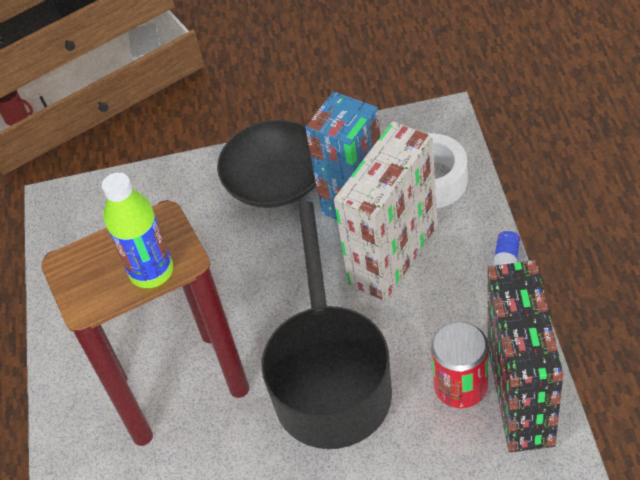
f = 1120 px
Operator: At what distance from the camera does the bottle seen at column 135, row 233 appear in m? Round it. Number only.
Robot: 1.2
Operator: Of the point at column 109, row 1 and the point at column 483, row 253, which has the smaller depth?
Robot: point at column 483, row 253
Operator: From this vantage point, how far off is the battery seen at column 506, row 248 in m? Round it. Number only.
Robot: 1.6
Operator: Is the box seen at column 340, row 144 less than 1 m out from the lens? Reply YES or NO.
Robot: NO
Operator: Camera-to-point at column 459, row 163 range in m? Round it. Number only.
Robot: 1.7
